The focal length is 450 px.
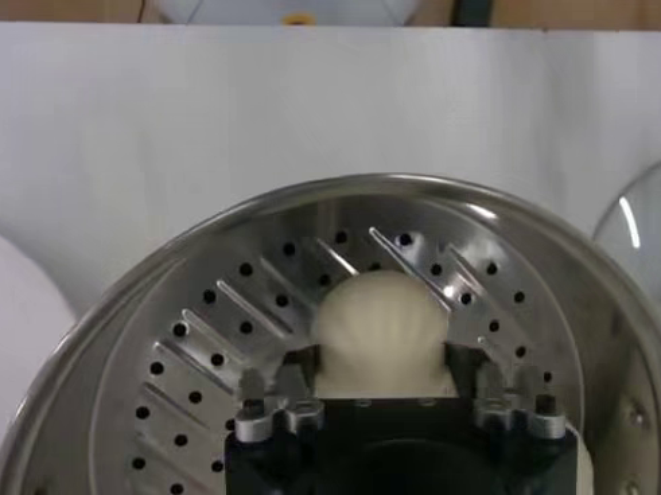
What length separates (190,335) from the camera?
0.767ft

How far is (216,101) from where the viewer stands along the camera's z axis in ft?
1.200

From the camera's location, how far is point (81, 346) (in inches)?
6.37

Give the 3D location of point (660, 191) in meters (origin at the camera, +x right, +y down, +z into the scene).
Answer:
(0.327, -0.056, 0.413)

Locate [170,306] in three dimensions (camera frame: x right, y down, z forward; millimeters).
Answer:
(-80, 30, 229)

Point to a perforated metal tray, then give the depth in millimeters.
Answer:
(220,343), 235 millimeters

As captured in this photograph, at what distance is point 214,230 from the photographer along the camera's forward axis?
0.160m

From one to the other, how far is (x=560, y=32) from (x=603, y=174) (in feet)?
0.453

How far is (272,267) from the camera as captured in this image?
23.3 centimetres

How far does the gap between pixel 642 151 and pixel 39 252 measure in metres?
0.544

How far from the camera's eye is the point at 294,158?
1.235 ft

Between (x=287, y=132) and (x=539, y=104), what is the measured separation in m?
0.233

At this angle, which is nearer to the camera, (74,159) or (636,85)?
(74,159)

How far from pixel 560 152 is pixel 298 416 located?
37.4 cm

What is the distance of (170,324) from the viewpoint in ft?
0.759

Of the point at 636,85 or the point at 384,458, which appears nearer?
the point at 384,458

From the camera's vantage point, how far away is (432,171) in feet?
1.283

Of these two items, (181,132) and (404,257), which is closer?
(404,257)
